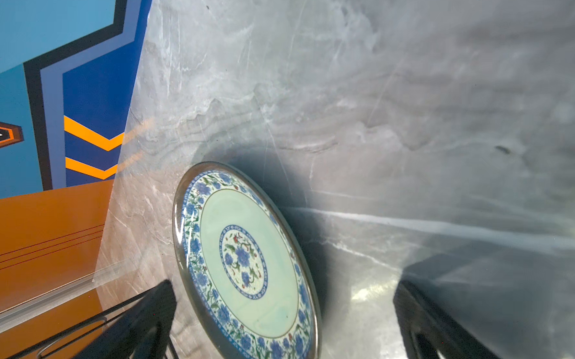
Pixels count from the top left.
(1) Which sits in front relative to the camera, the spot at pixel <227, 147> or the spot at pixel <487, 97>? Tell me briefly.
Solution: The spot at pixel <487, 97>, by the look of it.
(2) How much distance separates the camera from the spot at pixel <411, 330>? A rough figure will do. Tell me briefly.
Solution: Roughly 0.09 m from the viewpoint.
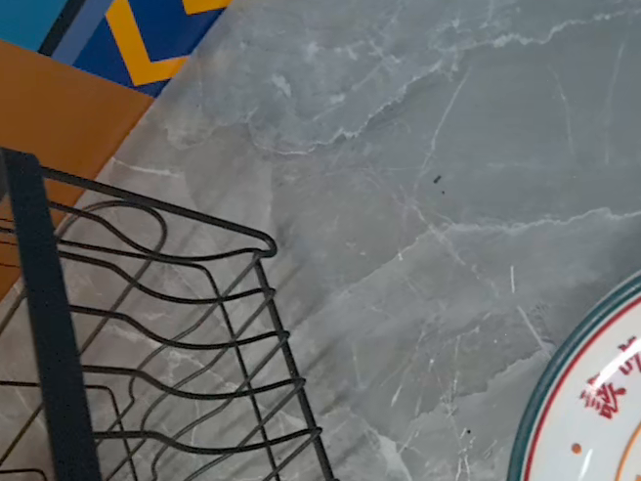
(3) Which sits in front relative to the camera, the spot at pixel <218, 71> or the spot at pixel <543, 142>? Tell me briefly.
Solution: The spot at pixel <543, 142>, by the look of it.
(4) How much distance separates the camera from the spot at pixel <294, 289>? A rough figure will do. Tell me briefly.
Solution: Roughly 0.40 m from the viewpoint.
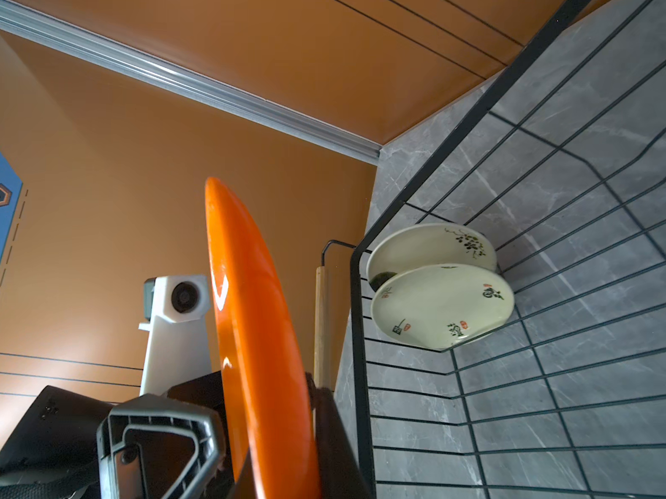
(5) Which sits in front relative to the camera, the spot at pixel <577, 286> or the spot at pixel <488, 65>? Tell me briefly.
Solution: The spot at pixel <577, 286>, by the look of it.
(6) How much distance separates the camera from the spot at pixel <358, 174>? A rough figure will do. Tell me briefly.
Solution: Roughly 0.81 m from the viewpoint.
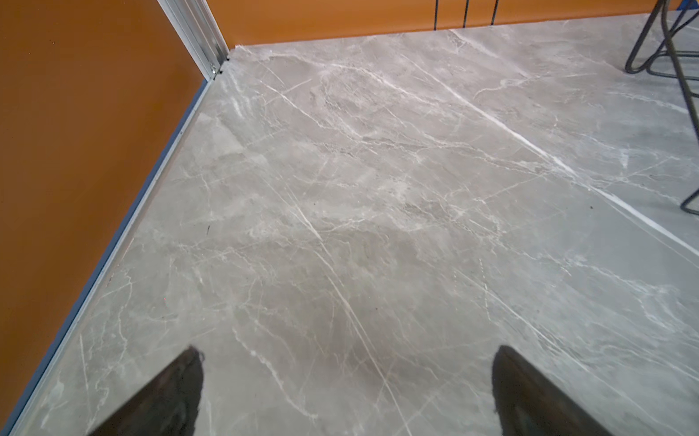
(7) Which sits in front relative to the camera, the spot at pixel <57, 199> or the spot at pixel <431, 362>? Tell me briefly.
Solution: The spot at pixel <431, 362>, by the look of it.
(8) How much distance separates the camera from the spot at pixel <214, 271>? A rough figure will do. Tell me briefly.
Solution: Roughly 0.26 m from the viewpoint.
